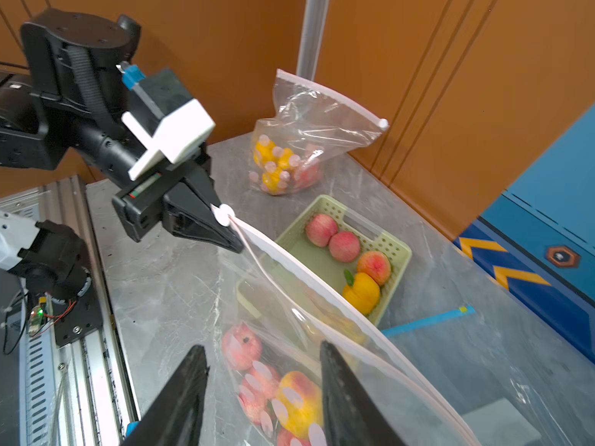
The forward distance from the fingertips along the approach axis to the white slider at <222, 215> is 5.3 in.
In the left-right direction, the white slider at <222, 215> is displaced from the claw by 1.4 in left.
